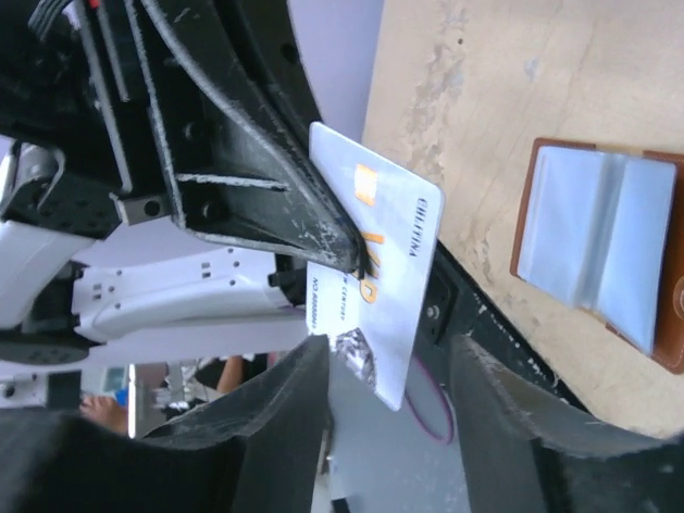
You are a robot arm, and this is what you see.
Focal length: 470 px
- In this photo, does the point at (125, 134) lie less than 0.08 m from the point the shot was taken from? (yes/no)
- no
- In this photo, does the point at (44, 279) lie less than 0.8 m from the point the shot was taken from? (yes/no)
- yes
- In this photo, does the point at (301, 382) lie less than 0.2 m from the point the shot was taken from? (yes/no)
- yes
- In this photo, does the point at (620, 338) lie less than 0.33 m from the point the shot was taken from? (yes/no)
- yes
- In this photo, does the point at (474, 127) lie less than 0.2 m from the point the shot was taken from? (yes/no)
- no
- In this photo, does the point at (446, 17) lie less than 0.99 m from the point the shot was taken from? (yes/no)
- yes
